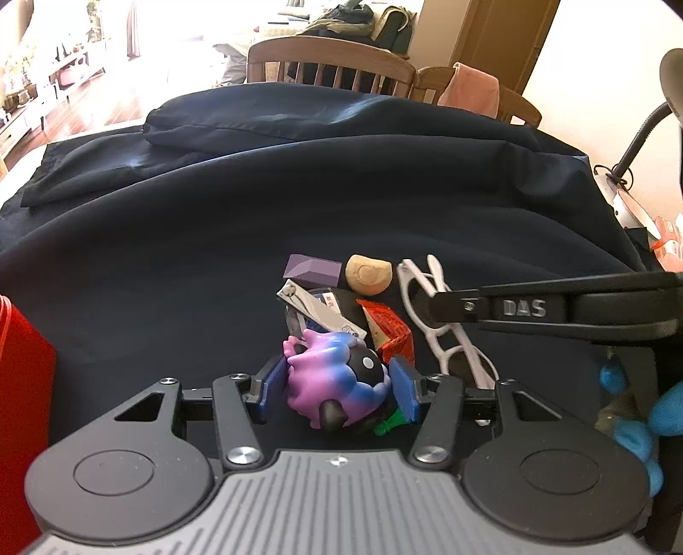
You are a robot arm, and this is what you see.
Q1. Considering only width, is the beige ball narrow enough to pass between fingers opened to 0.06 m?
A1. yes

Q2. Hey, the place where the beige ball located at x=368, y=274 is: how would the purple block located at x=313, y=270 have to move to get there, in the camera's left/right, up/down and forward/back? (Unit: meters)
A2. right: 0.036 m, down: 0.003 m, back: 0.003 m

